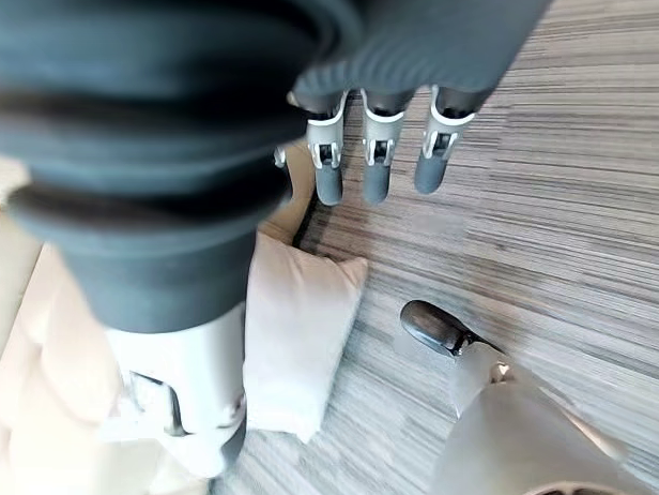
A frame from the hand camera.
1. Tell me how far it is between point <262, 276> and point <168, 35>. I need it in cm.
About 52.7 cm.
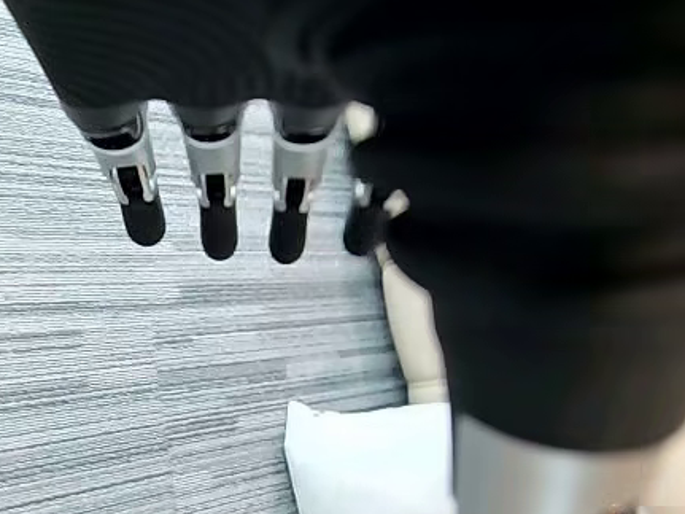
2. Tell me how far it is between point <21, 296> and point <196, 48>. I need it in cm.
About 55.7 cm.
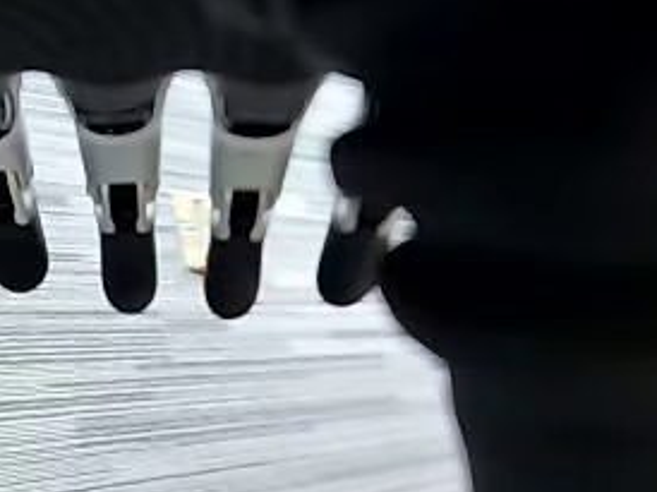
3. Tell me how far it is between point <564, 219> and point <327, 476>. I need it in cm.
About 83.1 cm.
